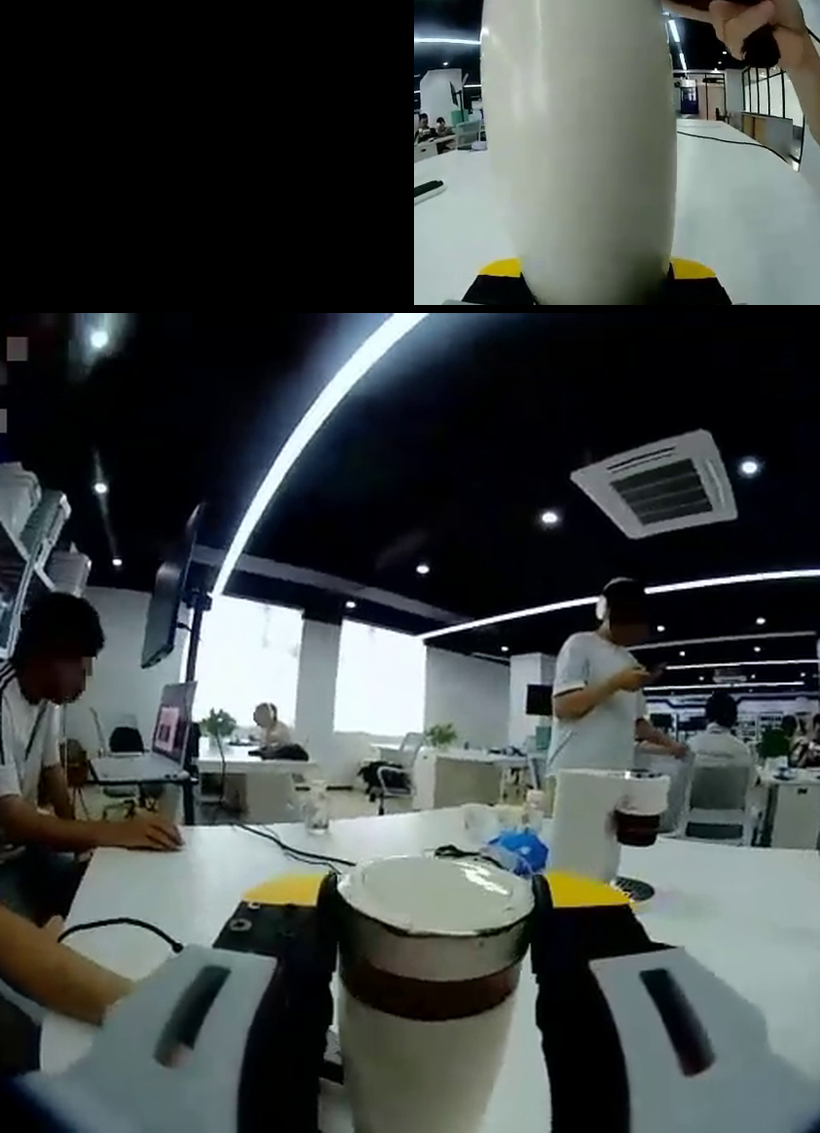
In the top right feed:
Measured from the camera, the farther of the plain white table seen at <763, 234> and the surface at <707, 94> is the surface at <707, 94>.
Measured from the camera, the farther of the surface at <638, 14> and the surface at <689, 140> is the surface at <689, 140>.
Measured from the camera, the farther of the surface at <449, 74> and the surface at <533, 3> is the surface at <449, 74>.
